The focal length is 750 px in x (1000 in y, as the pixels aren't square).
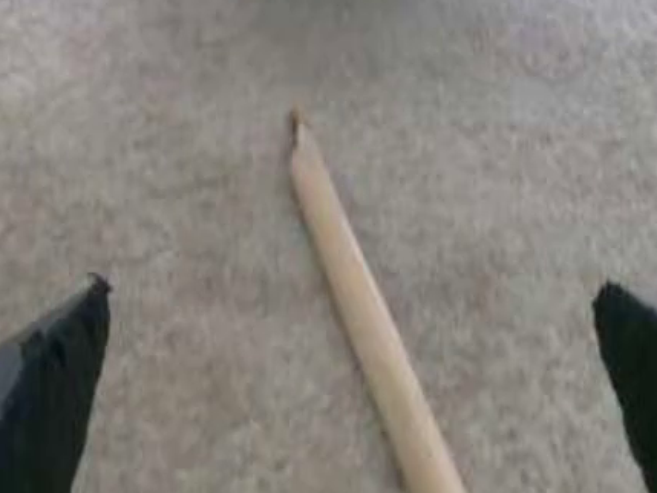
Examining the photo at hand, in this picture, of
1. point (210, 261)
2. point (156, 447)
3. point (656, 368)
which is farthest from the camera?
point (210, 261)

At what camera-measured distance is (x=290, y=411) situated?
232 mm

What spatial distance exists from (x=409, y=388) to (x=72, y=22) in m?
0.268

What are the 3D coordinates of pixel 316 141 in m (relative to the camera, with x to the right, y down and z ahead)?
(-0.006, -0.033, 0.318)

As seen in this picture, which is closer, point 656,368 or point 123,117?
point 656,368

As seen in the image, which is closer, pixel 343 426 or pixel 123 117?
pixel 343 426

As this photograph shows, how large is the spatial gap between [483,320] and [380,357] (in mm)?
47

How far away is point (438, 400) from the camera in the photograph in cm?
23.9

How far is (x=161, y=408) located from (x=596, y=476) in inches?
5.34

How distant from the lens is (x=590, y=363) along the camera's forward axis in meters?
0.254

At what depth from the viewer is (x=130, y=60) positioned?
1.231 ft

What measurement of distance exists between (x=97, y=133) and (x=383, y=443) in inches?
7.07

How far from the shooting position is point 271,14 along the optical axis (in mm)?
414

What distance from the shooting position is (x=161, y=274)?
27.1 centimetres

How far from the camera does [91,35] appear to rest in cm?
39.0

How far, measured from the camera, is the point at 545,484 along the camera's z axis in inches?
8.65

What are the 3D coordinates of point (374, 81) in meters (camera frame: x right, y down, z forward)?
(0.022, -0.060, 0.370)

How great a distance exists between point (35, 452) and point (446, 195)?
0.233 meters

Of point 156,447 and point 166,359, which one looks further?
point 166,359

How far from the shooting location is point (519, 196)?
31.5 centimetres

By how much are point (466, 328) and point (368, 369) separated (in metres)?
0.043

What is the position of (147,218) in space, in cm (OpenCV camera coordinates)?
(-7.3, -0.8, 29.2)

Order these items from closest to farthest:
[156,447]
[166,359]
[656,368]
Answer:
[656,368] < [156,447] < [166,359]
